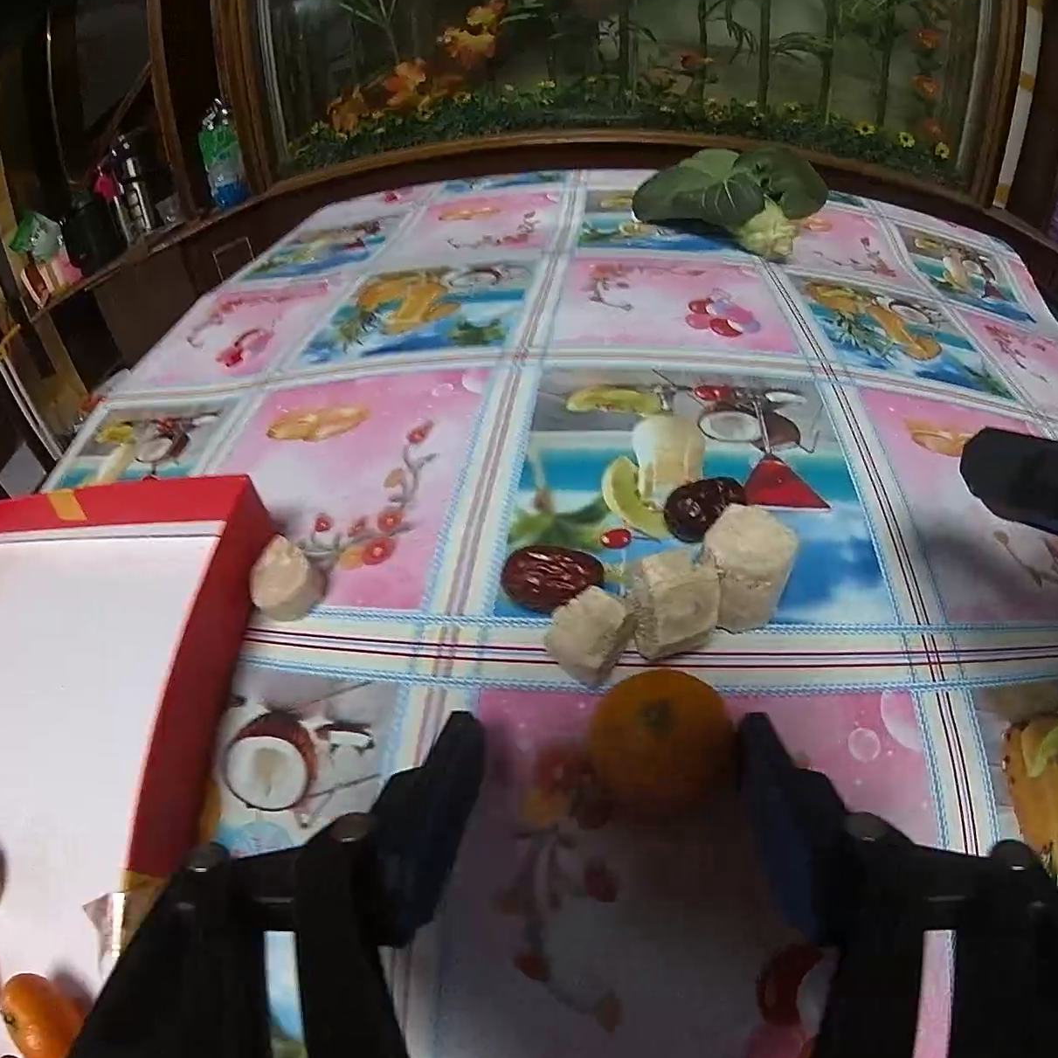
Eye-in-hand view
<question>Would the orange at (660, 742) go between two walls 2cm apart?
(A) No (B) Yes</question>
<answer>(A)</answer>
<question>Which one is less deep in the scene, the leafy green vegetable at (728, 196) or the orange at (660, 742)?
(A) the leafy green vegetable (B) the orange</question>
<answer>(B)</answer>
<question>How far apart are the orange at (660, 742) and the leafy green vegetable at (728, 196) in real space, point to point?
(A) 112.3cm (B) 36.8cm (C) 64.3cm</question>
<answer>(B)</answer>
